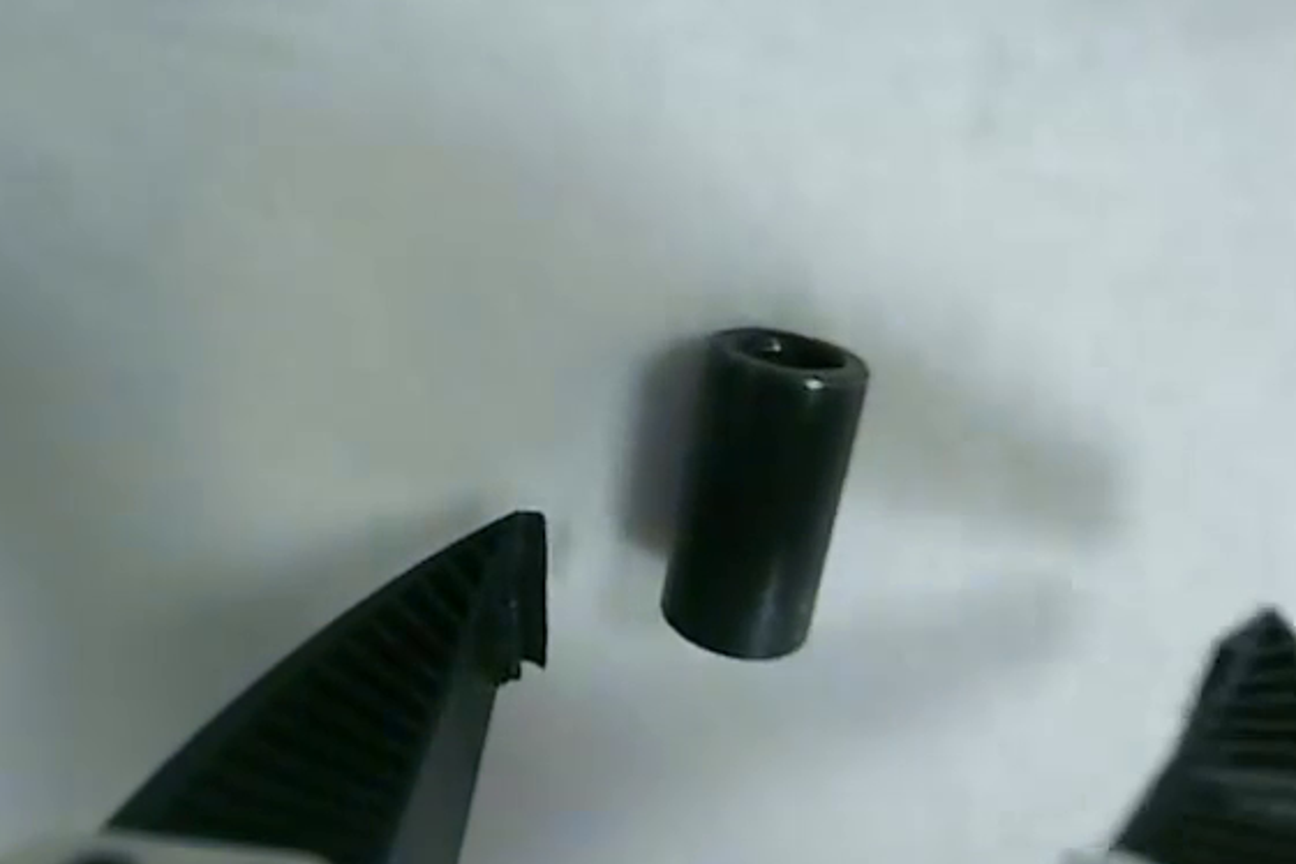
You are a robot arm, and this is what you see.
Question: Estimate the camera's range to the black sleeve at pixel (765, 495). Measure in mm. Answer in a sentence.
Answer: The black sleeve at pixel (765, 495) has a depth from the camera of 106 millimeters.

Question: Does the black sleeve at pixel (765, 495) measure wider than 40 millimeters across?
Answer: No.

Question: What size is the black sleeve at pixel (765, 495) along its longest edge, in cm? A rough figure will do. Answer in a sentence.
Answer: The maximum extent of the black sleeve at pixel (765, 495) is roughly 4 centimeters.

